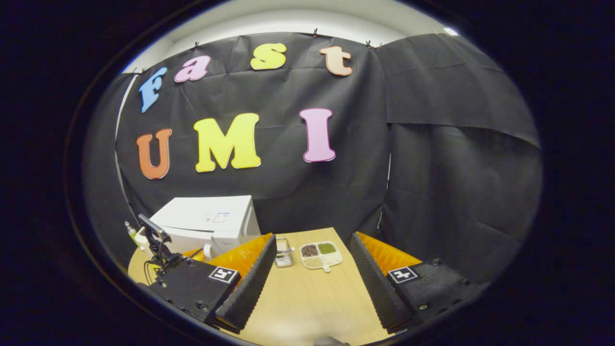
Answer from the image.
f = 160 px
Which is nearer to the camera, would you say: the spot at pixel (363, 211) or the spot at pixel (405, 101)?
The spot at pixel (405, 101).
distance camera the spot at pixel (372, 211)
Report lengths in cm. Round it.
About 91 cm.
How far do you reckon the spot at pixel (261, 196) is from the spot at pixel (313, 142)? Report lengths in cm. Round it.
About 40 cm.
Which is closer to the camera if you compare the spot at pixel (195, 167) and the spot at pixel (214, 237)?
The spot at pixel (214, 237).
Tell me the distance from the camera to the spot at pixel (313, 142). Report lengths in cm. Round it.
About 73 cm.
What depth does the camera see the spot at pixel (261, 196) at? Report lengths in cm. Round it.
About 75 cm.
